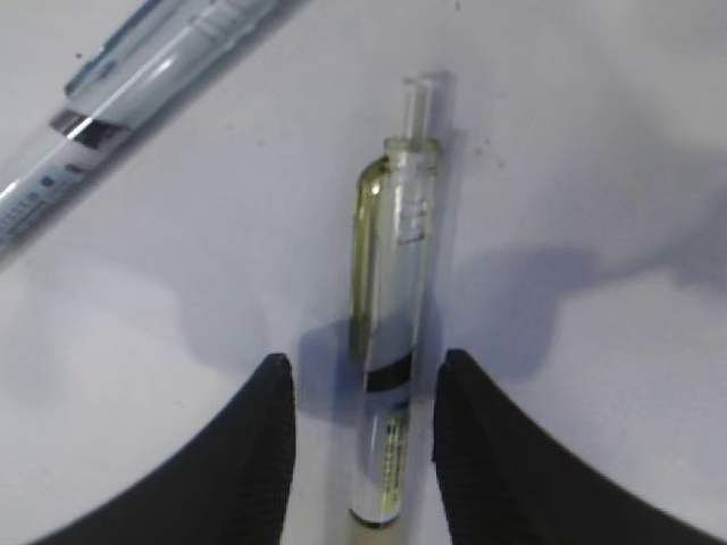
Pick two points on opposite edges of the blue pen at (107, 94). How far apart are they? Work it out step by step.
True span ≈ 1.5 cm
Opposite edges: (81, 66), (137, 127)
Span in the image = √((137 - 81)² + (127 - 66)²) = 83 px
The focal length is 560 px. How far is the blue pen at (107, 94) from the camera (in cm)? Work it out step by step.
Depth = focal length · true span / span in the image = 560 · 1.5 / 83 = 10.1 cm
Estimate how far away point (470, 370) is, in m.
0.11
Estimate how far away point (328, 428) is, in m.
0.13
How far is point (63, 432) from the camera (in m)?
0.13
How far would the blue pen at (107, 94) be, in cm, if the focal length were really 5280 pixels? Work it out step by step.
Depth = focal length · true span / span in the image = 5280 · 1.5 / 83 = 95.4 cm
